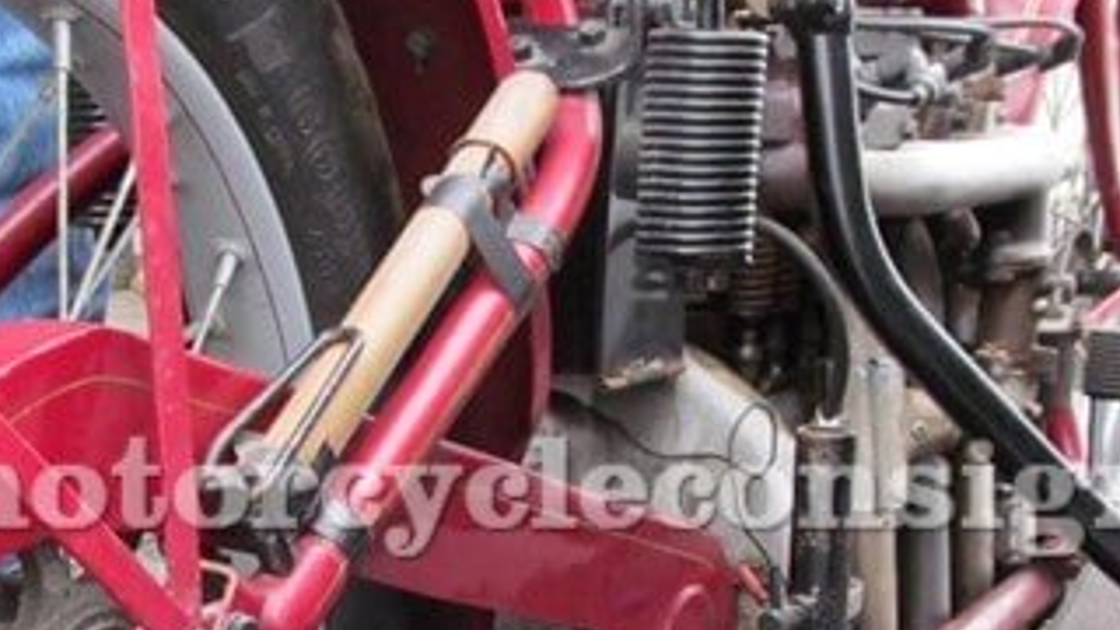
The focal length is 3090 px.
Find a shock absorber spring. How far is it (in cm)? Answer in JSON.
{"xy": [701, 145], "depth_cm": 115.2}
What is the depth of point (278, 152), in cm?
108.6
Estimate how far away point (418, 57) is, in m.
1.129
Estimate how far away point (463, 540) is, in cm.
115.3
